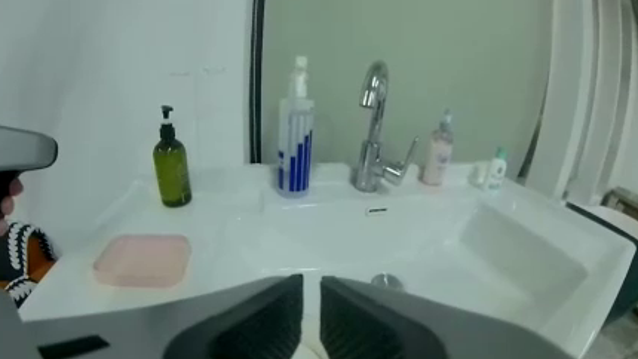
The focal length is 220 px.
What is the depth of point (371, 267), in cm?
43.8
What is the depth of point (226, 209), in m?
0.394
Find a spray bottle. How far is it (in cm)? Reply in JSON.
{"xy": [297, 141], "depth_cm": 37.9}
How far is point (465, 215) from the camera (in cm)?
50.2
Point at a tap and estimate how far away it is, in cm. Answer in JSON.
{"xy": [373, 129], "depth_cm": 43.6}
